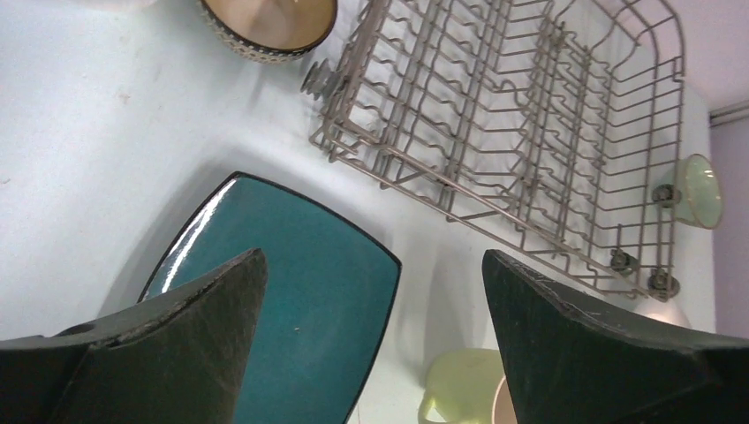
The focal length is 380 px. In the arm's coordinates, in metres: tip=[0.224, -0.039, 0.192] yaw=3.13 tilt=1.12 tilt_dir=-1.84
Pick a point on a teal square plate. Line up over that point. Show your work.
Teal square plate: at (334, 271)
Spot straight below the gripper: (268, 269)
Gap right in the picture ~ 0.052 m
Gap up in the picture ~ -0.001 m
Picture right, in the arm's axes = (cos(yaw), sin(yaw)) = (cos(3.13), sin(3.13)) = (-1.000, 0.012)
Picture up, in the arm's axes = (-sin(yaw), cos(yaw)) = (-0.012, -1.000)
Move = gap right * picture right + gap up * picture up = 0.052 * (-1.000, 0.012) + (-0.001) * (-0.012, -1.000) = (-0.052, 0.002) m
New position = tip + move = (0.224, -0.039) + (-0.052, 0.002) = (0.172, -0.037) m
Distance to move = sqrt((-0.052)**2 + 0.002**2) = 0.052 m
Lined up before the move (within 0.02 m)? 0.052 >= 0.02, so no
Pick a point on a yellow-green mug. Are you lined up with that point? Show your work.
Yellow-green mug: at (466, 393)
Spot straight below the gripper: (268, 269)
Gap right in the picture ~ 0.150 m
Gap up in the picture ~ -0.101 m
Picture right, in the arm's axes = (cos(yaw), sin(yaw)) = (cos(3.13), sin(3.13)) = (-1.000, 0.012)
Picture up, in the arm's axes = (-sin(yaw), cos(yaw)) = (-0.012, -1.000)
Move = gap right * picture right + gap up * picture up = 0.150 * (-1.000, 0.012) + (-0.101) * (-0.012, -1.000) = (-0.149, 0.103) m
New position = tip + move = (0.224, -0.039) + (-0.149, 0.103) = (0.075, 0.064) m
Distance to move = sqrt((-0.149)**2 + 0.103**2) = 0.181 m
Lined up (within 0.02 m)? 0.181 >= 0.02, so no
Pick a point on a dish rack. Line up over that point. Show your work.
Dish rack: at (503, 102)
Spot straight below the gripper: (268, 269)
Gap right in the picture ~ 0.282 m
Gap up in the picture ~ 0.209 m
Picture right, in the arm's axes = (cos(yaw), sin(yaw)) = (cos(3.13), sin(3.13)) = (-1.000, 0.012)
Picture up, in the arm's axes = (-sin(yaw), cos(yaw)) = (-0.012, -1.000)
Move = gap right * picture right + gap up * picture up = 0.282 * (-1.000, 0.012) + 0.209 * (-0.012, -1.000) = (-0.285, -0.206) m
New position = tip + move = (0.224, -0.039) + (-0.285, -0.206) = (-0.061, -0.245) m
Distance to move = sqrt((-0.285)**2 + (-0.206)**2) = 0.352 m
Lined up before the move (within 0.02 m)? 0.352 >= 0.02, so no
